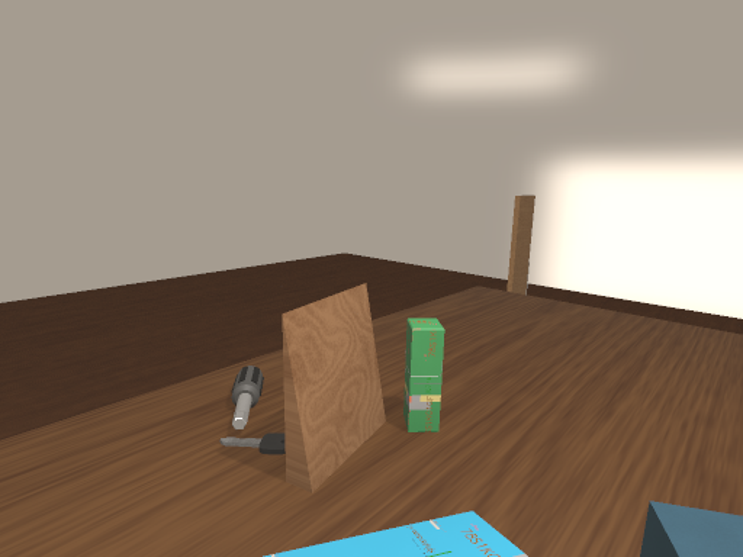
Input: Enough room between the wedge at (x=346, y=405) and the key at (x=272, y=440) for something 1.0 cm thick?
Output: Yep.
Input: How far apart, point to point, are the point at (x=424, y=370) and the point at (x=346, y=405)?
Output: 5.9 cm.
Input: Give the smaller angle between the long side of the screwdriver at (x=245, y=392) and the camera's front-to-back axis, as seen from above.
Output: 10°.
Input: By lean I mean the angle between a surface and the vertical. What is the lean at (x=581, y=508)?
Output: 90°.
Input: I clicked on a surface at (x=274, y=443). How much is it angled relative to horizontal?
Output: 2°.
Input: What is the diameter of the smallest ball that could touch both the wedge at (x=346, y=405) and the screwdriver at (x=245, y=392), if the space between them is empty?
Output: 5.3 cm.
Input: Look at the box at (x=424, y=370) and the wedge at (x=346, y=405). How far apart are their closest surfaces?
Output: 1.4 cm.
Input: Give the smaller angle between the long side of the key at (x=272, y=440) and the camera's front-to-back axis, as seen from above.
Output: 87°.
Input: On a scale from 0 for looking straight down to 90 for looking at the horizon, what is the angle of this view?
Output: 78°.
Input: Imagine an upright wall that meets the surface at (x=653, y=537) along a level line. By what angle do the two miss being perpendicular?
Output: 90°.
